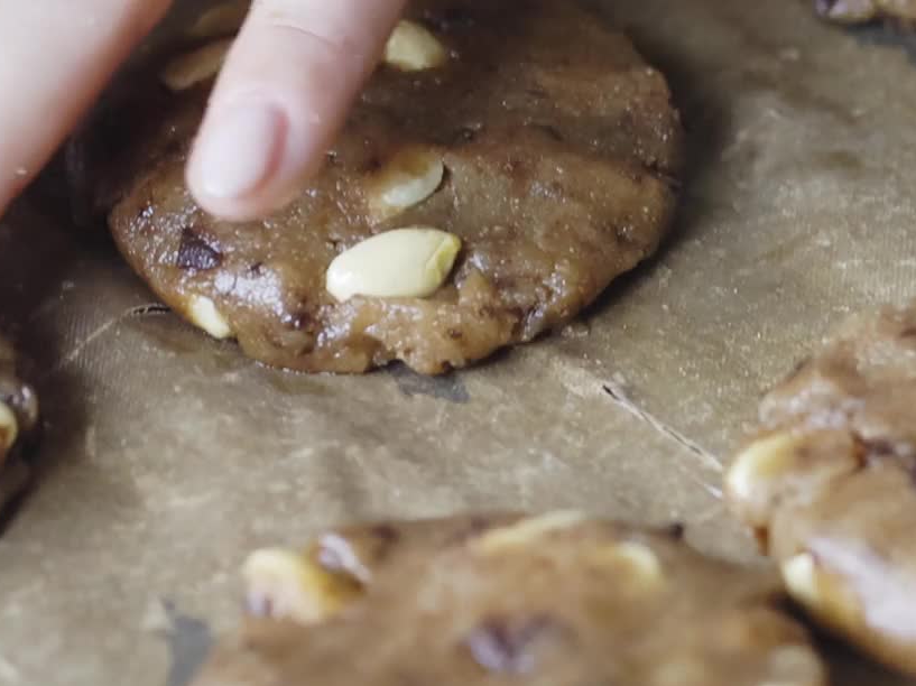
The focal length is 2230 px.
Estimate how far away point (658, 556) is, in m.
0.230
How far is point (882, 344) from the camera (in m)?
0.258
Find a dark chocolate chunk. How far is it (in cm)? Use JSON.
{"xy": [506, 642], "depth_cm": 22.0}
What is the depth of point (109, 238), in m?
0.305
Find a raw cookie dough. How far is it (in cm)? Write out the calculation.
Location: (502, 674)
Endpoints: (193, 685), (824, 674)
Size in pixels = √((824 - 193)² + (685 - 674)²) = 631 px
Real size ≈ 6.2 cm
Distance from the camera = focal length · real size / size in pixels = 2230 · 6.2 / 631 = 21.9 cm
